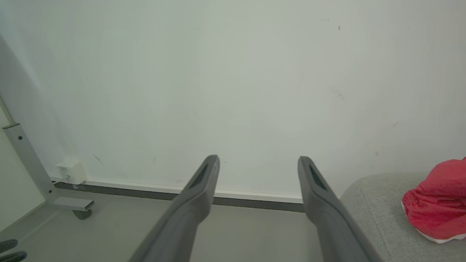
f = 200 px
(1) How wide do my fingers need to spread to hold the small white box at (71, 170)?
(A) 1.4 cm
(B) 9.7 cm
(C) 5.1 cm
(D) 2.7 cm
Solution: (B) 9.7 cm
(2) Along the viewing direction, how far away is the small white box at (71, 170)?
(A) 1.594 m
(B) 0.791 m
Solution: (B) 0.791 m
